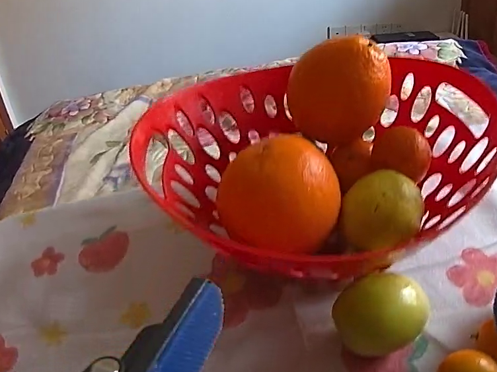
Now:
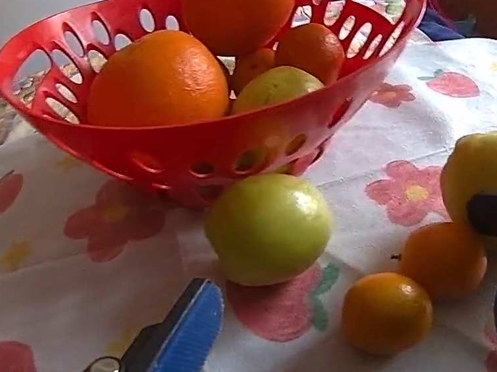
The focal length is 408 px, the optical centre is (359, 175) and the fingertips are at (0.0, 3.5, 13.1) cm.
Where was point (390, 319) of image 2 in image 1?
out of view
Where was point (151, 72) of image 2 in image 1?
[283, 184]
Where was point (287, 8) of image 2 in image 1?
[382, 107]
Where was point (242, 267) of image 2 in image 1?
[365, 345]
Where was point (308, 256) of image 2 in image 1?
[413, 336]
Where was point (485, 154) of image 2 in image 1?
out of view
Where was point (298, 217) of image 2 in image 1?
[408, 310]
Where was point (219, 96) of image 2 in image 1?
[335, 199]
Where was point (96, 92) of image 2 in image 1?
[226, 190]
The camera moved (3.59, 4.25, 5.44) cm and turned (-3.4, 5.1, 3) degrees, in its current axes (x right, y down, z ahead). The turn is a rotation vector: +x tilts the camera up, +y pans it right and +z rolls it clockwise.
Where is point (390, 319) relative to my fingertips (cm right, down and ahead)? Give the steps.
Same point in image 1: out of view, so can't triangulate
Depth ≈ 14.3 cm
Right of the camera ≈ 1.1 cm
Down from the camera ≈ 5.3 cm
From the fingertips = (right, down, depth) − fingertips = (1.1, 5.3, 14.3) − (0.0, 3.5, 13.1) = (1.1, 1.8, 1.2) cm
Between the fingers? no
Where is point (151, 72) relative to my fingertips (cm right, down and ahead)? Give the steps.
Same point in image 1: (283, 184)
Lens distortion: too large to triangulate
Depth ≈ 17.2 cm
Right of the camera ≈ -9.9 cm
Down from the camera ≈ -5.0 cm
From the fingertips = (right, down, depth) − fingertips = (-9.9, -5.0, 17.2) − (0.0, 3.5, 13.1) = (-9.9, -8.5, 4.1) cm
Between the fingers? no
